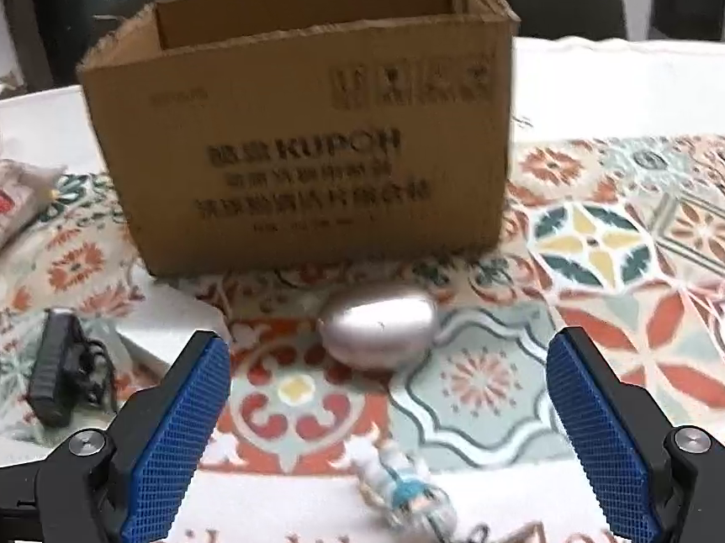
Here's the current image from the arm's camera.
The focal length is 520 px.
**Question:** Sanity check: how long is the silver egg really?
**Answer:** 0.059 m

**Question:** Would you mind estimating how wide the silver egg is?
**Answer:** 0.041 m

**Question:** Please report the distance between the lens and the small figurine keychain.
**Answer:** 0.170 m

